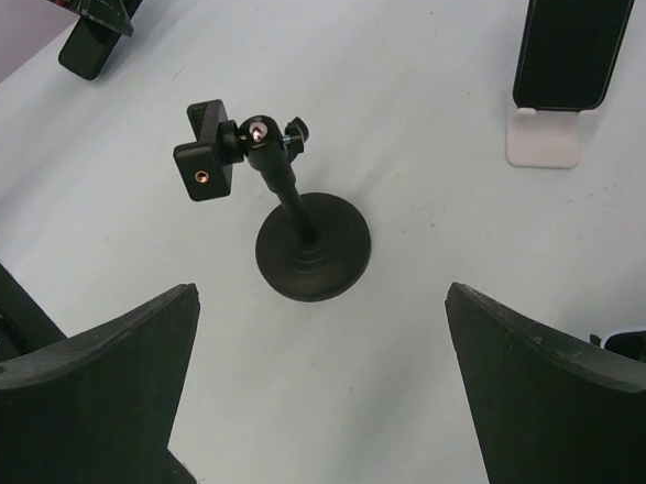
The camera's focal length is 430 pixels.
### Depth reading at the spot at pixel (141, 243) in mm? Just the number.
464

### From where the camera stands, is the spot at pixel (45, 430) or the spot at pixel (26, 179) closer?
spot at pixel (45, 430)

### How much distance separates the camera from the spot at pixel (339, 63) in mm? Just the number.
526

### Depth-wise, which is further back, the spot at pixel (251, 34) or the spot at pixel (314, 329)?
spot at pixel (251, 34)

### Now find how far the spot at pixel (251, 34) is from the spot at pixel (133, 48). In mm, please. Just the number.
176

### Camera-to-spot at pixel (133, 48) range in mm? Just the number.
609

